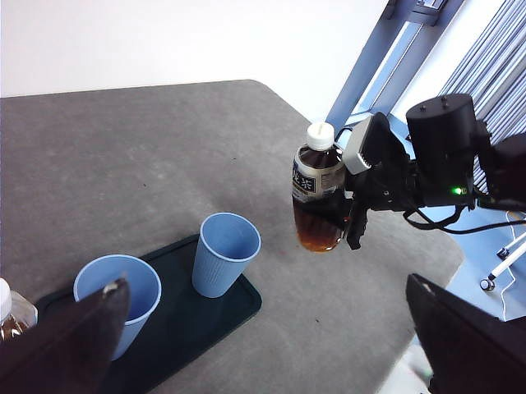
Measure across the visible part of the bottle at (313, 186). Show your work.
Real size ≈ 6.9 cm
Opposite edges: (293, 186), (343, 187)
Size in pixels = √((343 − 293)² + (187 − 186)²) = 50 px
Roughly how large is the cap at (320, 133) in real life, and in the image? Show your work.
Real size ≈ 3.5 cm
Opposite edges: (320, 122), (320, 150)
Size in pixels = 150 − 122 = 28 px
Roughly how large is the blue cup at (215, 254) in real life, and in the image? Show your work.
Real size ≈ 12.5 cm
Opposite edges: (192, 284), (245, 218)
Size in pixels = √((245 − 192)² + (284 − 218)²) = 85 px
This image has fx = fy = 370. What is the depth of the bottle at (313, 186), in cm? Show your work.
Depth = focal length × real size ÷ size in pixels = 370 × 6.9 ÷ 50 = 51.1 cm
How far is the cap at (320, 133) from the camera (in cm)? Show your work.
Depth = focal length × real size ÷ size in pixels = 370 × 3.5 ÷ 28 = 46.2 cm
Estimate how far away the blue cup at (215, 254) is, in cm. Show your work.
Depth = focal length × real size ÷ size in pixels = 370 × 12.5 ÷ 85 = 54.4 cm
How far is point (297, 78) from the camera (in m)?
1.427
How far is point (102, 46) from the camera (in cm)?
76.5
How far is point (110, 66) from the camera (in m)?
0.812
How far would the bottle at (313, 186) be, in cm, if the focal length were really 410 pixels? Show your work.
Depth = focal length × real size ÷ size in pixels = 410 × 6.9 ÷ 50 = 56.6 cm
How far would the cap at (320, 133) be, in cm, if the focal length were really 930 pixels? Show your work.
Depth = focal length × real size ÷ size in pixels = 930 × 3.5 ÷ 28 = 116.2 cm
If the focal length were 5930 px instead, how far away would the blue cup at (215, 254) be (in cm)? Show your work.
Depth = focal length × real size ÷ size in pixels = 5930 × 12.5 ÷ 85 = 872.1 cm
